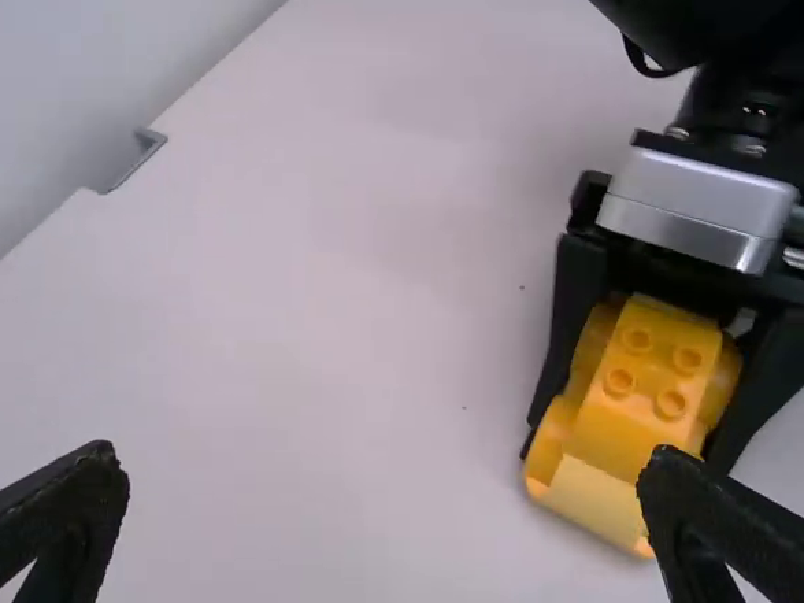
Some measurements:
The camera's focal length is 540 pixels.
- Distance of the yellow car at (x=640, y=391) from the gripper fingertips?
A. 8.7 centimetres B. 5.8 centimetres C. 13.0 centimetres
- C
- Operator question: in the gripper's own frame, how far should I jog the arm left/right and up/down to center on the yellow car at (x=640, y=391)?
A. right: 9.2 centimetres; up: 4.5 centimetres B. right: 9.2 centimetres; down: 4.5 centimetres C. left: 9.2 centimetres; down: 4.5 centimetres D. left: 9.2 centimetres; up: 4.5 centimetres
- B
